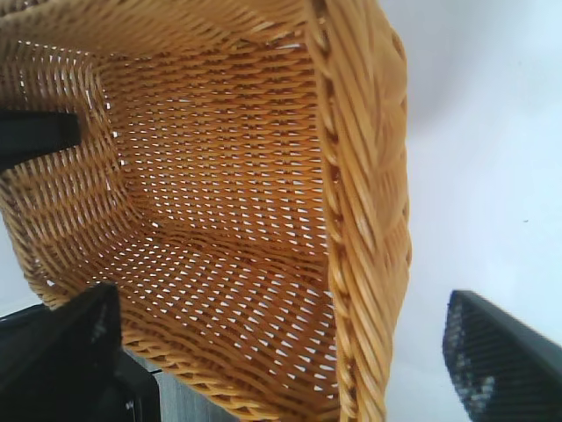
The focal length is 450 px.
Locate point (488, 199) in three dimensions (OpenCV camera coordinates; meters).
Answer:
(0.114, -0.001, 0.253)

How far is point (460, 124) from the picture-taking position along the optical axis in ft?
0.835

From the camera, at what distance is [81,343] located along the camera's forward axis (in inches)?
3.90

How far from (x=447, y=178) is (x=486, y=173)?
0.84 inches

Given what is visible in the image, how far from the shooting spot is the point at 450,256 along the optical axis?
0.272 m

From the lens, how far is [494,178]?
0.249 m

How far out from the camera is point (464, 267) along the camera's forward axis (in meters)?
0.268

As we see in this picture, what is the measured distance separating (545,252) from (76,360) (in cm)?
23.2

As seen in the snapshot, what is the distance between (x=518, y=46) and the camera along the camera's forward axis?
230mm

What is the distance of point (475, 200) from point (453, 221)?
0.73 inches

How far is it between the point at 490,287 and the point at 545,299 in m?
0.028

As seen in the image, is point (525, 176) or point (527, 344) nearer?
point (527, 344)

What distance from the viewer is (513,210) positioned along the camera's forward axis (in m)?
0.246

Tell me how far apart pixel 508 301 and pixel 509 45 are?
13.8 cm

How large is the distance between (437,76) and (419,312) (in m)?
0.147

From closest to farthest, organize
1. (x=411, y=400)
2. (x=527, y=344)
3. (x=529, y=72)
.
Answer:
(x=527, y=344) → (x=529, y=72) → (x=411, y=400)

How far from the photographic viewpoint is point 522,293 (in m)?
0.250

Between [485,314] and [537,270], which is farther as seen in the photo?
[537,270]

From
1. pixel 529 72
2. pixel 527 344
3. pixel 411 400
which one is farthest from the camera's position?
pixel 411 400

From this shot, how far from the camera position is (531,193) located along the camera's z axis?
0.239 m

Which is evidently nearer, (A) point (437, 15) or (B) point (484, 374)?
(B) point (484, 374)

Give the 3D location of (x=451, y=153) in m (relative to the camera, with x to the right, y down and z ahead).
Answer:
(0.097, -0.028, 0.260)

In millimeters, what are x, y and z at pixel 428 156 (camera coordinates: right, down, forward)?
(86, -26, 269)
